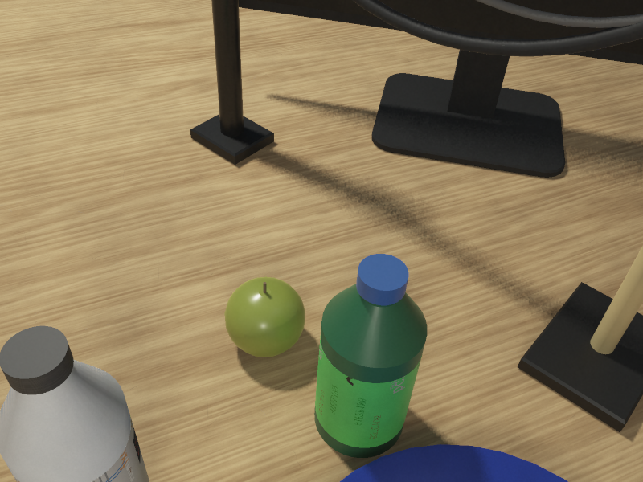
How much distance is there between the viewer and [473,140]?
29.39 inches

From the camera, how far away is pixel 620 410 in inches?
19.31

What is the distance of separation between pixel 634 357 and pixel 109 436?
0.413m

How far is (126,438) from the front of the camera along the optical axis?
1.140 feet

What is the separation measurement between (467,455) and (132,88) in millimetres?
598

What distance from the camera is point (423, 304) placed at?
57.7 centimetres

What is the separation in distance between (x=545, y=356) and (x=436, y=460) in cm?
14.0

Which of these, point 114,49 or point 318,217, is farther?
point 114,49

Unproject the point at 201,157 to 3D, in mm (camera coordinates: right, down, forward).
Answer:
(-132, -92, 714)

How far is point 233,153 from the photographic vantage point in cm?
69.9

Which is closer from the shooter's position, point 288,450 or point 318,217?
point 288,450

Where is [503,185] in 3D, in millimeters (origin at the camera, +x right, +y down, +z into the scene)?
(198, -61, 706)

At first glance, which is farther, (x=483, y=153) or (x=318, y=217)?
(x=483, y=153)

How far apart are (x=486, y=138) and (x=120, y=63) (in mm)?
480

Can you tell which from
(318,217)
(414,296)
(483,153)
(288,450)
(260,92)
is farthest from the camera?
(260,92)

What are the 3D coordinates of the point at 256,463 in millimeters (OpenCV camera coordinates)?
(-46, 158, 462)

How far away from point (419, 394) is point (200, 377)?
17.3 cm

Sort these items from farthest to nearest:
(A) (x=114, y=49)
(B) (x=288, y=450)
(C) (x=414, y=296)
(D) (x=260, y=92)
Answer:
(A) (x=114, y=49) > (D) (x=260, y=92) > (C) (x=414, y=296) > (B) (x=288, y=450)

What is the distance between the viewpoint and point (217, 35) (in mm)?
640

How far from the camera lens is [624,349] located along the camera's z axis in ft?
1.749

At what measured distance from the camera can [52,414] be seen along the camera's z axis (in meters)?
0.308

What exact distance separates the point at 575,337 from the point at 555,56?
0.532 m

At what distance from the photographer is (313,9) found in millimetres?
726
